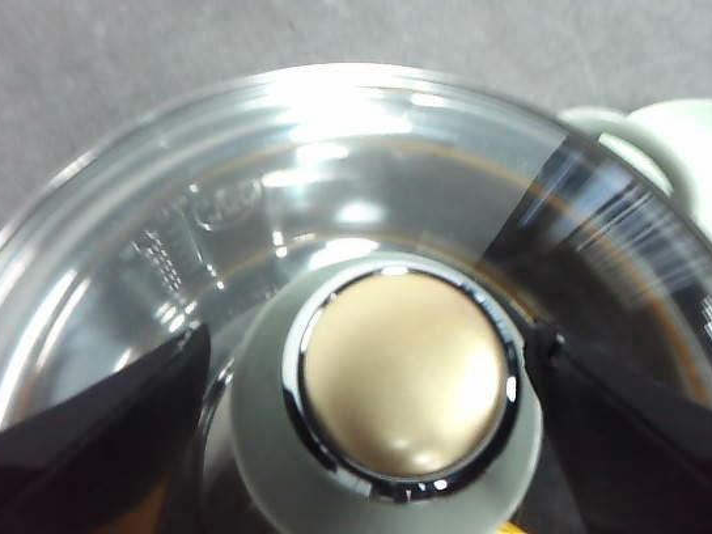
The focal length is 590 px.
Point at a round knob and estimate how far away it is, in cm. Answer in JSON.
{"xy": [405, 367], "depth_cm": 11.4}
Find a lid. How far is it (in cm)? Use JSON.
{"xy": [274, 177], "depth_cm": 22.0}
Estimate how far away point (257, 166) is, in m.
0.215
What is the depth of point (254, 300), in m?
0.237
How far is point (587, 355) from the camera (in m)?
0.110
